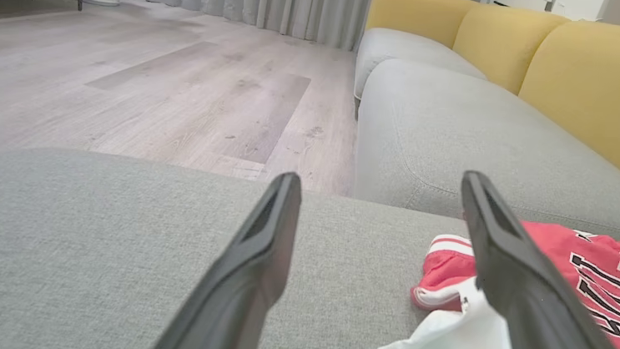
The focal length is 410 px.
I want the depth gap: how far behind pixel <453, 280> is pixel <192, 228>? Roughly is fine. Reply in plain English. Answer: With pixel <453, 280> set to zero depth, pixel <192, 228> sits at 5 centimetres.
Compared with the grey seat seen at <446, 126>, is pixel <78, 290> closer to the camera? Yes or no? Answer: yes
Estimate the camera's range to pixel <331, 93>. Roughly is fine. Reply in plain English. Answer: Pixel <331, 93> lies at roughly 215 centimetres from the camera.
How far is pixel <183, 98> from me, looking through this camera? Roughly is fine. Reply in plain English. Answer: In camera coordinates, pixel <183, 98> has a depth of 164 centimetres.
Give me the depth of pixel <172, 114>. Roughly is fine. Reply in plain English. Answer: Pixel <172, 114> appears at a camera distance of 148 centimetres.
